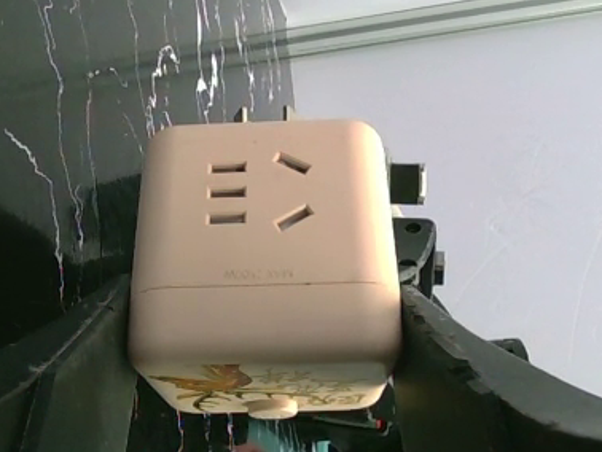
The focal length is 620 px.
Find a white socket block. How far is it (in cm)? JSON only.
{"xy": [265, 315], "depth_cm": 12.1}
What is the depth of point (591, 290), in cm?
67.2
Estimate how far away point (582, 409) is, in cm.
7.6
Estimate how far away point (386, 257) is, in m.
0.128
